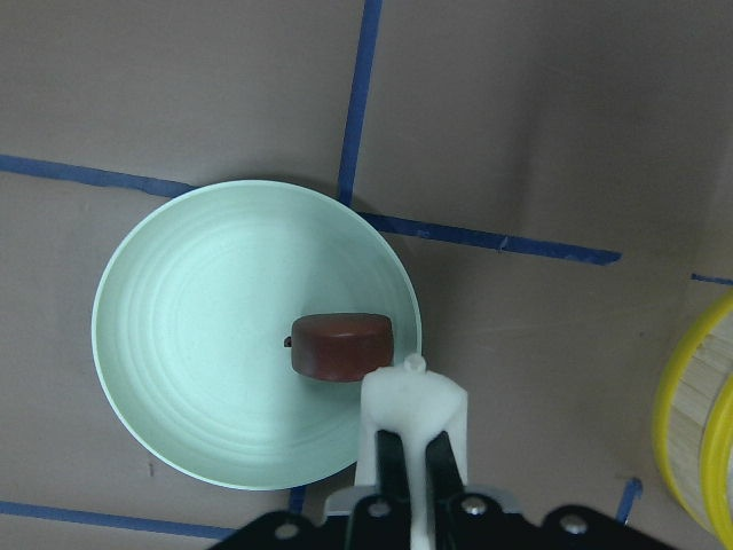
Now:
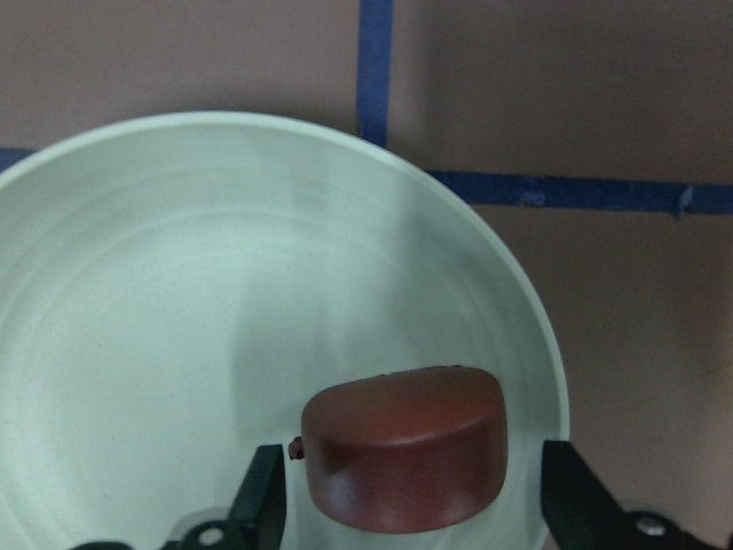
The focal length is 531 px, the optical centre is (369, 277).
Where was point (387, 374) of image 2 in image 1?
[339, 313]
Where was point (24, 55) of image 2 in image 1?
[185, 139]
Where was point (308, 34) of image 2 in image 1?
[318, 143]
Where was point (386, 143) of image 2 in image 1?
[350, 199]
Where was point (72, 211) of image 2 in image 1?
[200, 215]
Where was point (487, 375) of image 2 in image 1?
[386, 318]
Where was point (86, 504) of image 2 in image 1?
[179, 360]
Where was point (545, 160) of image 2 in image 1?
[430, 215]
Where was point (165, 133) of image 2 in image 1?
[248, 187]
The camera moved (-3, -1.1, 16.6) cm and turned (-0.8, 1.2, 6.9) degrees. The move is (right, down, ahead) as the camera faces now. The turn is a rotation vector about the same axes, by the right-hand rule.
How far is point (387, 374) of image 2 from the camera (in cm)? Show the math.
In image 1: (339, 313)
Lens distortion: small
Without the rotation = (339, 313) rotated by (0.8, -1.2, -6.9) degrees = (332, 310)
Shift in y = 310 - 374 = -64 px
Pixels from centre = 310 - 277 = 33 px
Depth = (focal length * move down - pixels from centre * move ahead) / shift = (531 * (-1.1) - 33 * 16.6) / (-64) = (-584.1 - 547.8) / (-64) = -1131.9 / (-64) = 17.7 cm
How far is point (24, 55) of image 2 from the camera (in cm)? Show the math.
In image 1: (185, 139)
Lens distortion: small
Without the rotation = (185, 139) rotated by (0.8, -1.2, -6.9) degrees = (156, 154)
Shift in x = 156 - 24 = 132 px
Pixels from centre = 156 - 369 = -213 px
Depth = (focal length * move right - pixels from centre * move ahead) / shift = (531 * (-3) - (-213) * 16.6) / 132 = (-1593 - (-3535.8)) / 132 = 1942.8 / 132 = 14.7 cm
